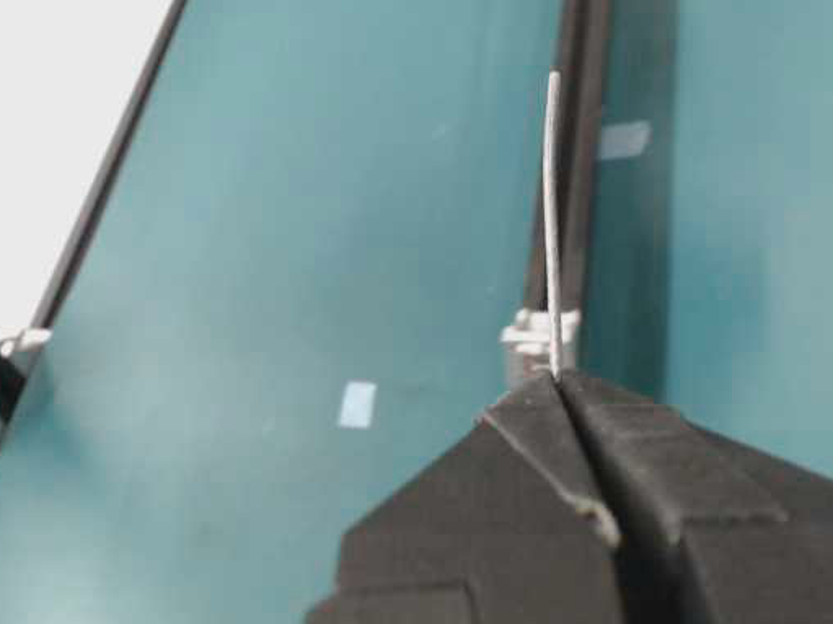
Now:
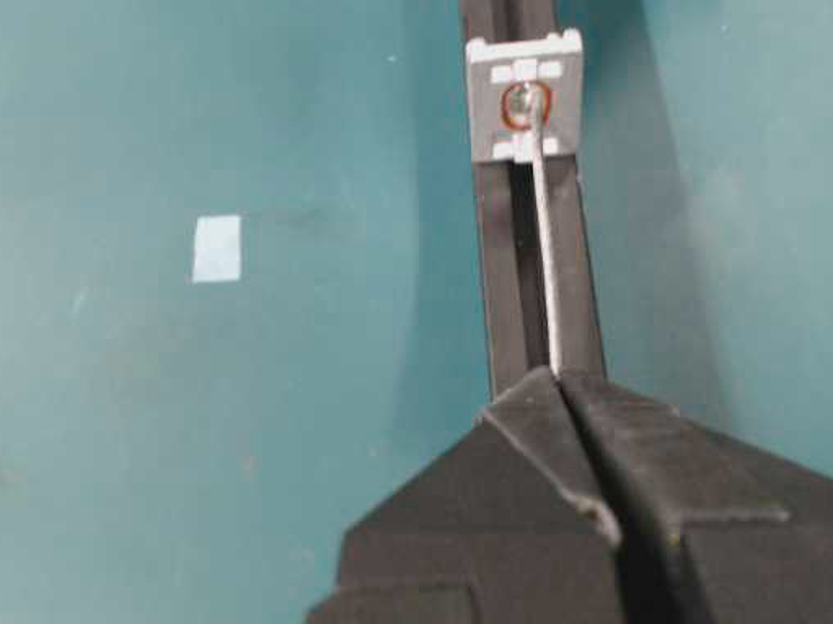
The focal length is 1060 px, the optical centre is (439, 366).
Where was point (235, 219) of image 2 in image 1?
[372, 386]
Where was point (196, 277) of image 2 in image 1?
[340, 421]
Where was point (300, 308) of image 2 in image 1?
[401, 453]
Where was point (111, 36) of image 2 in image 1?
[314, 246]
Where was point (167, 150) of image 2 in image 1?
[336, 332]
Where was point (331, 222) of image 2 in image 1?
[431, 397]
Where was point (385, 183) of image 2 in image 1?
[471, 375]
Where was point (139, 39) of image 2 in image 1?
[331, 250]
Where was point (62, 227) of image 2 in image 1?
[263, 375]
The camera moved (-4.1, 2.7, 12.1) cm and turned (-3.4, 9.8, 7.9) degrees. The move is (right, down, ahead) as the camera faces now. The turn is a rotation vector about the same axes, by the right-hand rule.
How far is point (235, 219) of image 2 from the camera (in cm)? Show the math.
In image 1: (372, 386)
Lens distortion: small
Without the rotation = (372, 386) rotated by (3.4, -9.8, -7.9) degrees = (186, 345)
Shift in y = 345 − 219 = 126 px
Pixels from centre = 345 − 366 = -21 px
Depth = (focal length × move down − pixels from centre × move ahead) ÷ shift = (1060 × 2.7 − (-21) × 12.1) ÷ 126 = (2862 − (-254.1)) ÷ 126 = 3116.1 ÷ 126 = 24.7 cm
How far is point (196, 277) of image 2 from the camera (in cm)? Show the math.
In image 1: (340, 421)
Lens distortion: small
Without the rotation = (340, 421) rotated by (3.4, -9.8, -7.9) degrees = (158, 385)
Shift in y = 385 − 277 = 108 px
Pixels from centre = 385 − 366 = 19 px
Depth = (focal length × move down − pixels from centre × move ahead) ÷ shift = (1060 × 2.7 − 19 × 12.1) ÷ 108 = (2862 − 229.9) ÷ 108 = 2632.1 ÷ 108 = 24.4 cm
